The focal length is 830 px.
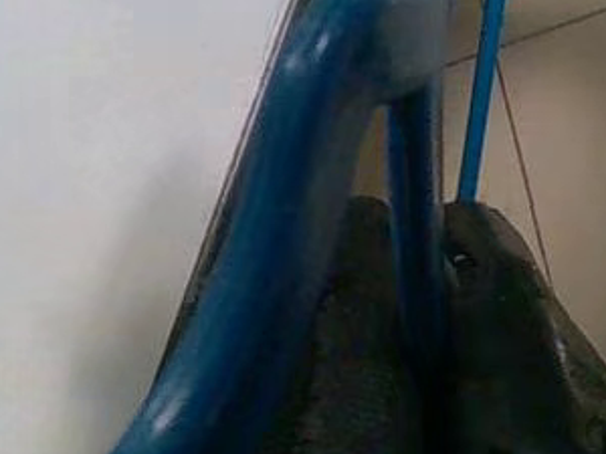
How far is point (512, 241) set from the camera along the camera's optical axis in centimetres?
7.9

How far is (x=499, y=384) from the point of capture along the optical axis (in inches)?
2.51

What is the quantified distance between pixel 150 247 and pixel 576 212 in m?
0.711

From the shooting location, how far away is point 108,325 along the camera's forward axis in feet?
0.494

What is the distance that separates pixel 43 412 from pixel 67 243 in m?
0.031

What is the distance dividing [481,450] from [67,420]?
106mm

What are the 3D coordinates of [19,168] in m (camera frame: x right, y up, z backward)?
(-0.057, 0.012, -0.167)

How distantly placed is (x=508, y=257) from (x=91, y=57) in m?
0.113

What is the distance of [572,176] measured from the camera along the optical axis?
2.634 ft

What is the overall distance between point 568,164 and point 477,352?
30.82 inches

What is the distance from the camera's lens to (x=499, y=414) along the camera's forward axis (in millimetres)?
62

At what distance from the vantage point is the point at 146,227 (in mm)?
151

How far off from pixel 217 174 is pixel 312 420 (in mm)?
89

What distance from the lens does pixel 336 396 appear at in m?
0.063

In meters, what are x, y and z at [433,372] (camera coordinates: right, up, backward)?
(0.011, -0.012, -0.068)

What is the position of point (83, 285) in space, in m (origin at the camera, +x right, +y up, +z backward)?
(-0.040, -0.011, -0.155)

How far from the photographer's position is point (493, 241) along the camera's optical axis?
0.251 feet

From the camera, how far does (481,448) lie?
0.061 meters
